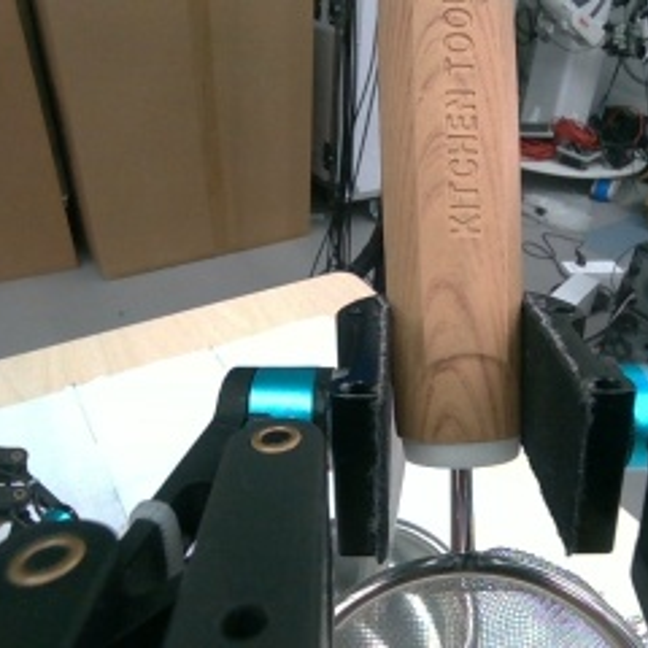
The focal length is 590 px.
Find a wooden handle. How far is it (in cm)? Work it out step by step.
Position in the image: (452, 168)
Opposite edges: (384, 234), (519, 231)
Apparent span = sqrt((519 - 384)**2 + (234 - 231)**2) = 135 px
Real span ~ 2.3 cm
Distance from the camera = focal length * real span / apparent span = 590 * 2.3 / 135 = 10.1 cm
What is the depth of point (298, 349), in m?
0.603
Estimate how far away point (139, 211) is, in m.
1.793
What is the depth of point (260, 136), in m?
1.901
